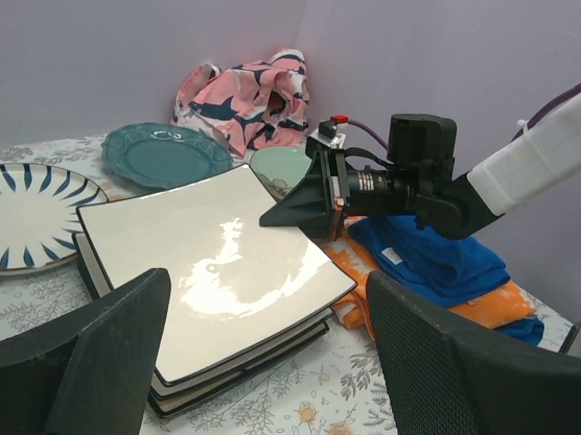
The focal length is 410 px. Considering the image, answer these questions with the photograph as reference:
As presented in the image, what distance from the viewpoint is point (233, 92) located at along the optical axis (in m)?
0.756

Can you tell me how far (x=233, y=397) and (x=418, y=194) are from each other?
28.6 centimetres

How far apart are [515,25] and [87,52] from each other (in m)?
0.646

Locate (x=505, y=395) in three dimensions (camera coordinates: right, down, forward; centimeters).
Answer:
(3.2, 2.7, 6.1)

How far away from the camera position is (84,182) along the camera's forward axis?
537 millimetres

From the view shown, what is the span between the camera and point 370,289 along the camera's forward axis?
5.74 inches

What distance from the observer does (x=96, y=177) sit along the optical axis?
0.577 meters

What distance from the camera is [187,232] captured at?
16.64 inches

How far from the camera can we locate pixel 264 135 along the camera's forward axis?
0.783 m

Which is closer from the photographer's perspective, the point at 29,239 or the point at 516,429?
the point at 516,429

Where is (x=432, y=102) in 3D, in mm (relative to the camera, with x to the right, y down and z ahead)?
(248, -202, 737)

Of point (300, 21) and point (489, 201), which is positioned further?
point (300, 21)

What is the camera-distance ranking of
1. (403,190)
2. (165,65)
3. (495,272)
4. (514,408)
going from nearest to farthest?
1. (514,408)
2. (403,190)
3. (495,272)
4. (165,65)

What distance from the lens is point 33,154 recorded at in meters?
0.578

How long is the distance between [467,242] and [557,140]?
195 millimetres

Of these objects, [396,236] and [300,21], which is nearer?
[396,236]

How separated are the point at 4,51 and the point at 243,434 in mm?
573

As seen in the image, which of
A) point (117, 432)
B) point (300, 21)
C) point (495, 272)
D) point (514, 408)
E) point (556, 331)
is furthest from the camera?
point (300, 21)

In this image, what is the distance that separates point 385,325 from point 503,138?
649 mm

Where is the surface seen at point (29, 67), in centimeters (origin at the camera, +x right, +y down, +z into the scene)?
(-37.3, -21.6, 56.8)

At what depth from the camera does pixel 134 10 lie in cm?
63.2

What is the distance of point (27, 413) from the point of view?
6.2 cm

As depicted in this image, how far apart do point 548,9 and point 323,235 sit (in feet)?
1.527
